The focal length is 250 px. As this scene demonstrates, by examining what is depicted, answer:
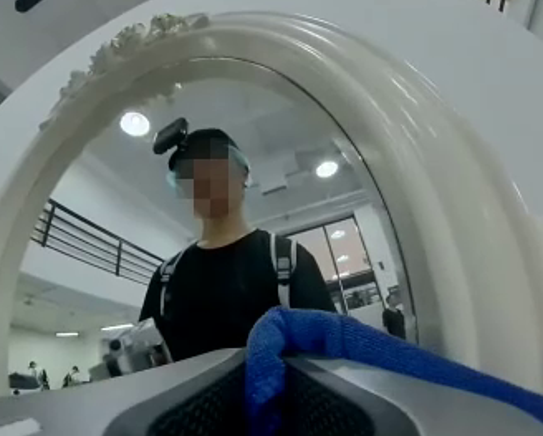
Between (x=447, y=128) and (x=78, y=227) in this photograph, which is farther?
(x=78, y=227)

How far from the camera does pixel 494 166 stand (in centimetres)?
8.3

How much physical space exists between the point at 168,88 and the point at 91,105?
12.2cm

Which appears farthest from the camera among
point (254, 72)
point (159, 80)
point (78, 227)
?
point (78, 227)

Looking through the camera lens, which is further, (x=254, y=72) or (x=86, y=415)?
(x=254, y=72)

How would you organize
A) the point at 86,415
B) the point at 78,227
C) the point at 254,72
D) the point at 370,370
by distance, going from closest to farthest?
the point at 86,415 → the point at 370,370 → the point at 254,72 → the point at 78,227

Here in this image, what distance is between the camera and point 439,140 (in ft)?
0.323

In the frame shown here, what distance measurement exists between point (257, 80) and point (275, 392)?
0.818ft

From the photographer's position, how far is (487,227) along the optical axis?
0.255 ft

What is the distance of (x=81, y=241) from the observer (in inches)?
147.70

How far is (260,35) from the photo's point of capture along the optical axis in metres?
0.184

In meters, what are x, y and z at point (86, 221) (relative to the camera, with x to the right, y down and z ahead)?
(-3.322, 0.053, 3.909)

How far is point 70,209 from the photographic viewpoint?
11.943ft

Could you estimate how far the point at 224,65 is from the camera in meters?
0.250

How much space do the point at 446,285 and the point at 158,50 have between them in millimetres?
374

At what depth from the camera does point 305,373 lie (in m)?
0.083

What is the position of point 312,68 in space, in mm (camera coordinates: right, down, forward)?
(27, -99, 152)

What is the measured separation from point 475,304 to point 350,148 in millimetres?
105

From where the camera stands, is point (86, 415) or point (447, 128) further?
point (447, 128)

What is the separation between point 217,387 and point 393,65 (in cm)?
17.7

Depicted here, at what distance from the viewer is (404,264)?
0.109m

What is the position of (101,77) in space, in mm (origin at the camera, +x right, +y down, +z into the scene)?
(-245, -205, 294)

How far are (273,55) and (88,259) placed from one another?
16.064 ft
